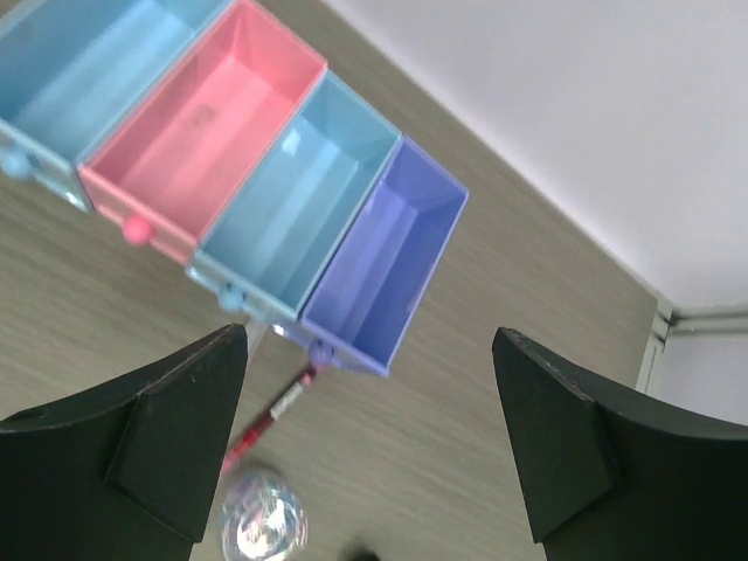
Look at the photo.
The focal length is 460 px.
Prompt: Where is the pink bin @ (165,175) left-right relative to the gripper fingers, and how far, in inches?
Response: 6.1 in to the left.

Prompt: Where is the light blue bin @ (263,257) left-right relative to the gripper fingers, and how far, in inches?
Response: 3.4 in to the left.

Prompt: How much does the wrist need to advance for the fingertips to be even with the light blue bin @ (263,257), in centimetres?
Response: It's 16.3 cm.

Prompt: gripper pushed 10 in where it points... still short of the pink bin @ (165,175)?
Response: no

